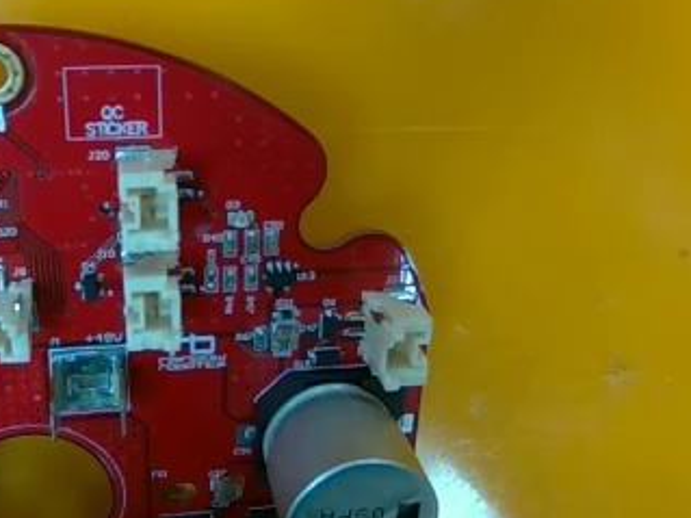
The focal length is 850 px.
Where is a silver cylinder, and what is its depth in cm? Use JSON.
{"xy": [343, 486], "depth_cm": 8.7}
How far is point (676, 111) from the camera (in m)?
0.11
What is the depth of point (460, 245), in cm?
10.8
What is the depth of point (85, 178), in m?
0.09
